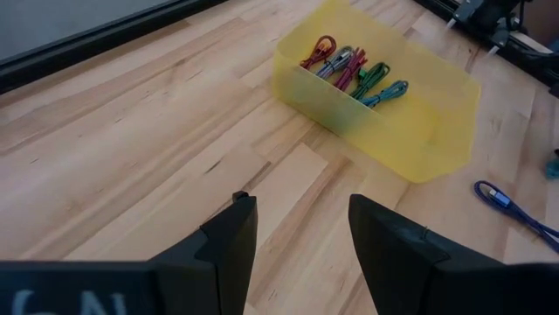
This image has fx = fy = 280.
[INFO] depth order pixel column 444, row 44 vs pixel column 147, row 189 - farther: pixel column 444, row 44
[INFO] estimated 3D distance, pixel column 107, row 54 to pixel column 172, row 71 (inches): 3.1
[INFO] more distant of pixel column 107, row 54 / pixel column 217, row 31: pixel column 217, row 31
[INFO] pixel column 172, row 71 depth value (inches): 14.1
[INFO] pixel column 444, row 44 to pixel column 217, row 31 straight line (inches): 18.4
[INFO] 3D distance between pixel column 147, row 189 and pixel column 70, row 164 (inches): 3.0
